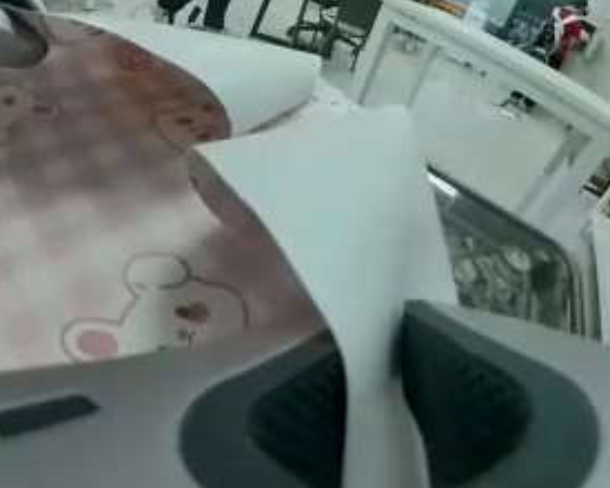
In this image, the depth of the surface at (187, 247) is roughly 22 centimeters.
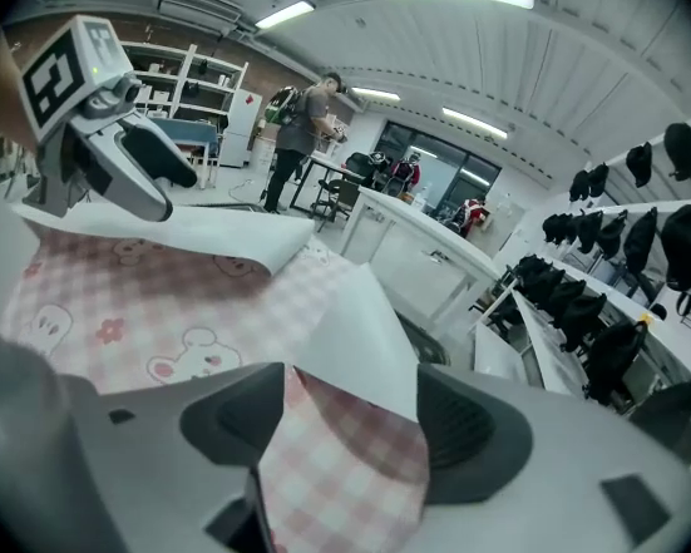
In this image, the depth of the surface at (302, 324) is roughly 25 centimeters.
